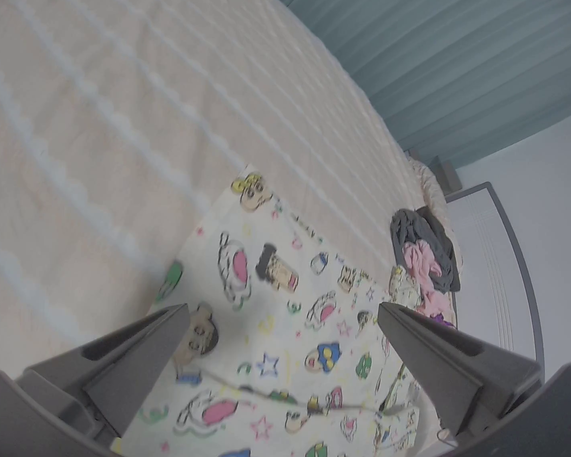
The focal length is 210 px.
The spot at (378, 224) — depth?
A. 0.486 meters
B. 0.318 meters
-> A.
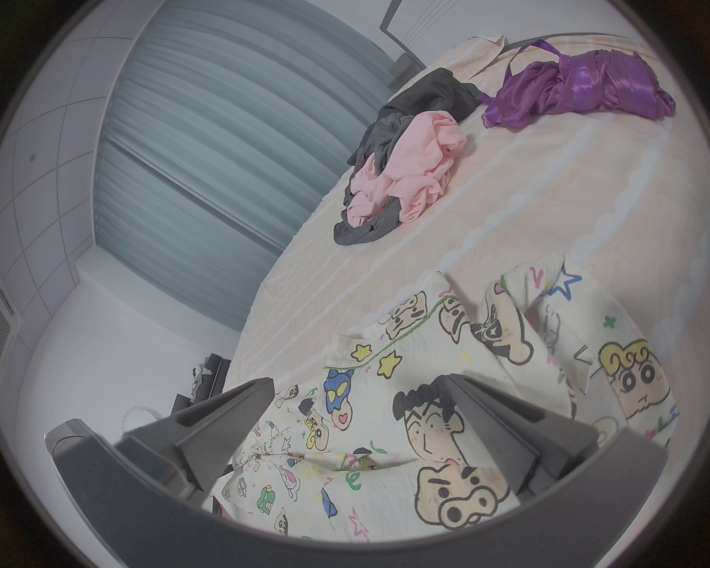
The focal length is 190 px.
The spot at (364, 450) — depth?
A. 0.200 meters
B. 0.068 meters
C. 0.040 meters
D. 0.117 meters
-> D.
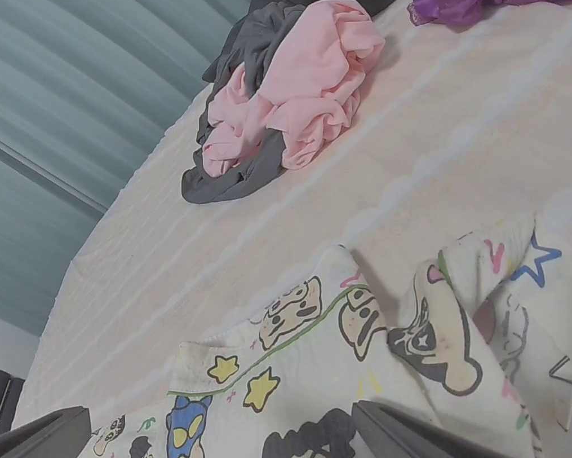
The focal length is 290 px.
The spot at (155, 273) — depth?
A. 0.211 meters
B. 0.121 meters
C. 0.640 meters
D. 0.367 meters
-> D.
